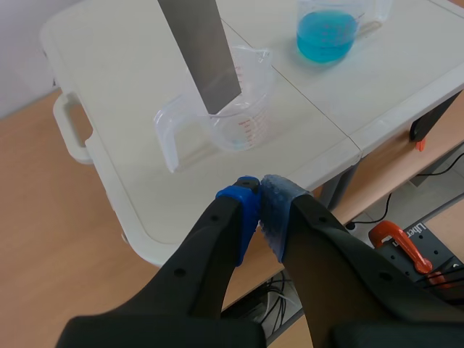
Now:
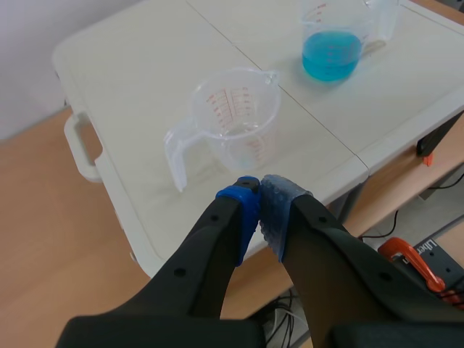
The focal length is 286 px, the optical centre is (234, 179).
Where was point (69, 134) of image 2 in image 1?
[59, 115]
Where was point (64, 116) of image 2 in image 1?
[53, 97]
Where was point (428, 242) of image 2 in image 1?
[418, 225]
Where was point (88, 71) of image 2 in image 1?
[77, 50]
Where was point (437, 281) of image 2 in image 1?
[425, 263]
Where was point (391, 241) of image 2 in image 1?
[382, 225]
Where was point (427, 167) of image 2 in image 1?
[419, 153]
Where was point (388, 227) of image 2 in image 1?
[380, 213]
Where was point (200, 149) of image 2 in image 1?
[192, 130]
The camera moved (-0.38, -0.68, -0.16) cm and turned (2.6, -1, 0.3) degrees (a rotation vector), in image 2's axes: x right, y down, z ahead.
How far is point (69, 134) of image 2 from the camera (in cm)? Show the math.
Match in image 1: (59, 115)
Lens distortion: small
Corrected for the turn = (59, 115) rotated by (-2.6, 1, -0.3) degrees = (67, 130)
Parallax in y = 130 - 134 = -4 px, too small to triangulate
Depth by eye ≈ 42.5 cm
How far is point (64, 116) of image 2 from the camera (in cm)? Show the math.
Match in image 1: (53, 97)
Lens distortion: small
Corrected for the turn = (53, 97) rotated by (-2.6, 1, -0.3) degrees = (62, 113)
Parallax in y = 113 - 116 = -3 px, too small to triangulate
Depth by eye ≈ 76.0 cm
